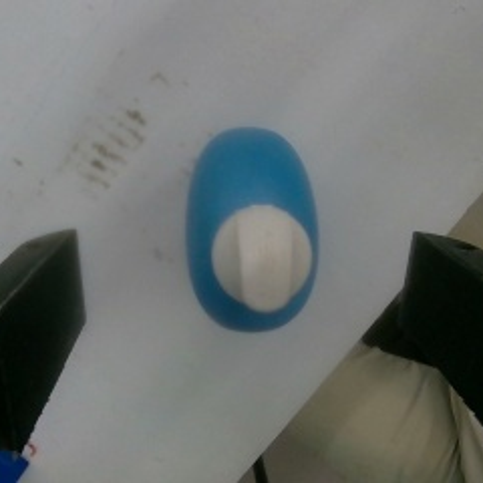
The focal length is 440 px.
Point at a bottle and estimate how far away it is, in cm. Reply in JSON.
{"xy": [256, 242], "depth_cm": 13.5}
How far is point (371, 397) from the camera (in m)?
0.466
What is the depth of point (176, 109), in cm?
32.2
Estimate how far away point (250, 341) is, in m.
0.337
